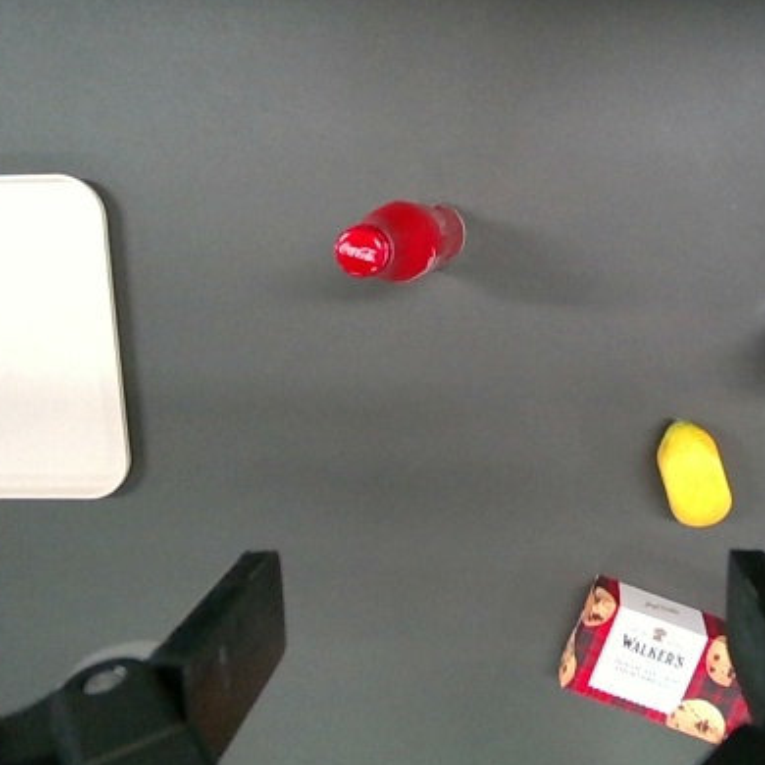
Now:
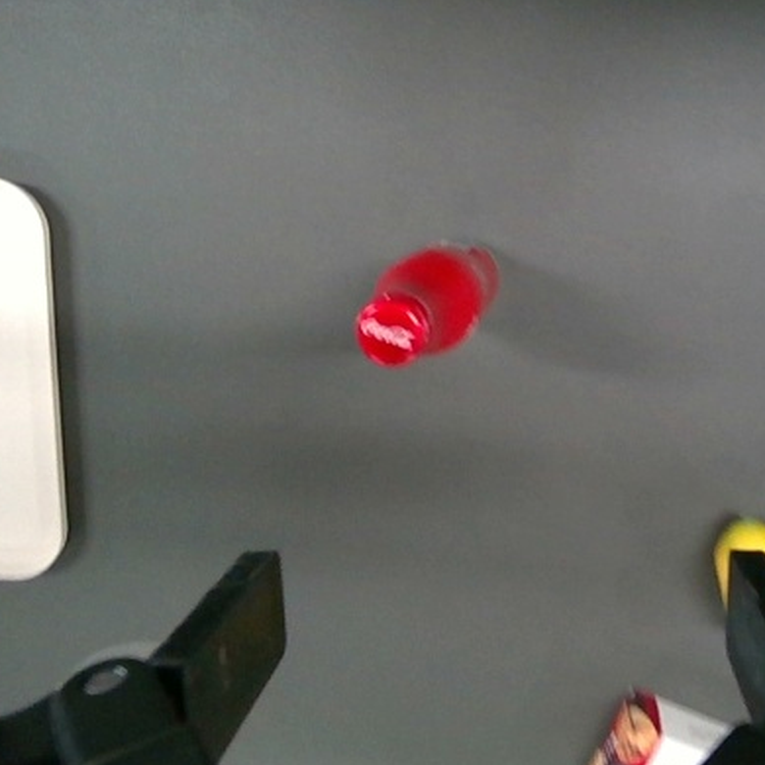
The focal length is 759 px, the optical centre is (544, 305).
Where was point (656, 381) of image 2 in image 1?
[598, 310]
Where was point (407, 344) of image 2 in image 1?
[371, 260]
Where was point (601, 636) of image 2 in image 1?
[568, 528]
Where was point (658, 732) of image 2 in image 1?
[617, 604]
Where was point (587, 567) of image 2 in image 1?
[552, 470]
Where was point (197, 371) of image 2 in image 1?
[227, 322]
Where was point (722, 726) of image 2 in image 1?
[675, 602]
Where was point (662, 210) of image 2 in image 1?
[592, 168]
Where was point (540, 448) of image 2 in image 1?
[506, 371]
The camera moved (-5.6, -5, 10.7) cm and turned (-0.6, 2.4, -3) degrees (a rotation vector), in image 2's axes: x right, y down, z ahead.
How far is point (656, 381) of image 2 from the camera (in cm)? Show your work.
In image 1: (598, 310)
Lens distortion: small
With the camera's turn undone = (598, 310) rotated by (0.6, -2.4, 3) degrees = (566, 304)
Parallax in x = 566 − 656 = -90 px
Pixels from centre = 566 − 544 = 22 px
Depth = (focal length × move right − pixels from centre × move ahead) ÷ parallax = (759 × (-5.6) − 22 × 10.7) ÷ (-90) = (-4250.4 − 235.4) ÷ (-90) = -4485.8 ÷ (-90) = 49.8 cm
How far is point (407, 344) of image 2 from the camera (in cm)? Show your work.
In image 1: (371, 260)
Lens distortion: small
With the camera's turn undone = (371, 260) rotated by (0.6, -2.4, 3) degrees = (340, 242)
Parallax in y = 242 − 344 = -102 px
Pixels from centre = 242 − 305 = -63 px
Depth = (focal length × move down − pixels from centre × move ahead) ÷ parallax = (759 × (-5) − (-63) × 10.7) ÷ (-102) = (-3795 − (-674.1)) ÷ (-102) = -3120.9 ÷ (-102) = 30.6 cm
